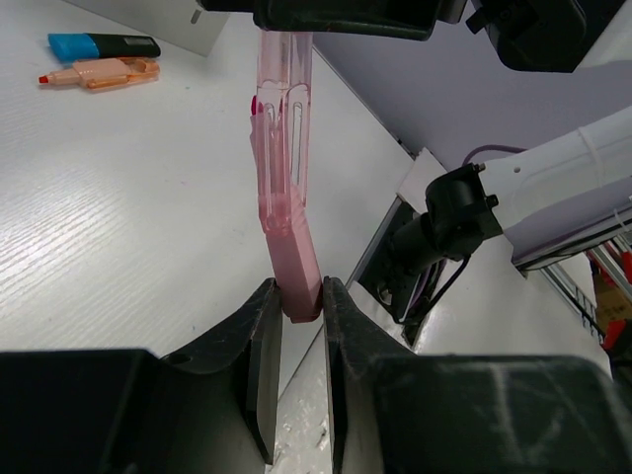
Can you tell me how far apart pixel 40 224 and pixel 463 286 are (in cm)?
53.8

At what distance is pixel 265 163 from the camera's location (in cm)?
12.2

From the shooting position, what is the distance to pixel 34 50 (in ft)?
1.091

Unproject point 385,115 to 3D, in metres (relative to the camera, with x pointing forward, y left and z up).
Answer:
(0.720, -0.125, 0.238)

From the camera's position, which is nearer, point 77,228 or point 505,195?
point 77,228

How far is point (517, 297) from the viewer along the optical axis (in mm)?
695

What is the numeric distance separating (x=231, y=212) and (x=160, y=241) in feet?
0.268

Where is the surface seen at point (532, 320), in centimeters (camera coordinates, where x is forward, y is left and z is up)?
(69.1, -38.6, -14.0)

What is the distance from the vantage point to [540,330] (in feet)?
2.279

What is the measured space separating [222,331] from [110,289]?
234 millimetres

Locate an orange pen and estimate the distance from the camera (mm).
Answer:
(99, 74), 348 mm

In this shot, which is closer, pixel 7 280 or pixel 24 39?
pixel 7 280

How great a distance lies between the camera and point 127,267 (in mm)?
300

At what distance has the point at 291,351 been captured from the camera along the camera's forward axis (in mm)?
353

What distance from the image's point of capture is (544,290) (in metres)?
0.787

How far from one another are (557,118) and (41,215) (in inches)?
27.29

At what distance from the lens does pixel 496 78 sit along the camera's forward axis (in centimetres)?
61.2

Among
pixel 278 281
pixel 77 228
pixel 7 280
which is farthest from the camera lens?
pixel 77 228

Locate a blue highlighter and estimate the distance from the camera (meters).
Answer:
[104, 45], 0.361 meters
